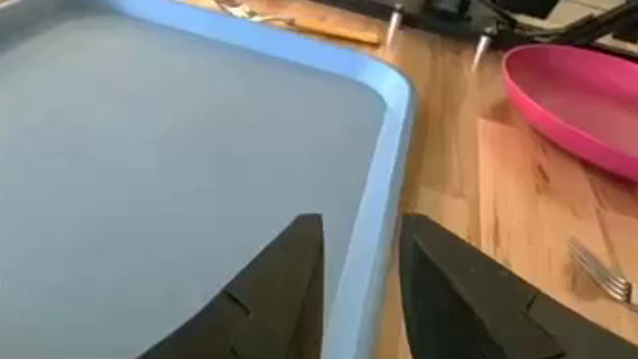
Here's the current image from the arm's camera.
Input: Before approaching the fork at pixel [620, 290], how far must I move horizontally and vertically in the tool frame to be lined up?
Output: 18.2 cm to the right, 16.4 cm down
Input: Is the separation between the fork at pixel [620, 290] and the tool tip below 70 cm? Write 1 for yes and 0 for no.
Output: 1
